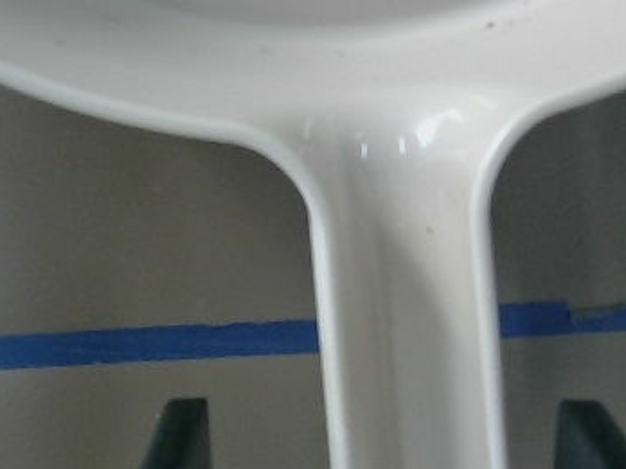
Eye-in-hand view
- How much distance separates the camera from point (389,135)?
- about 15.3 cm
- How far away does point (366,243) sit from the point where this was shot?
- about 15.2 cm
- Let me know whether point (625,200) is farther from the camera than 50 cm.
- no
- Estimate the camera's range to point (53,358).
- about 21.1 cm
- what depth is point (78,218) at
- about 20.4 cm
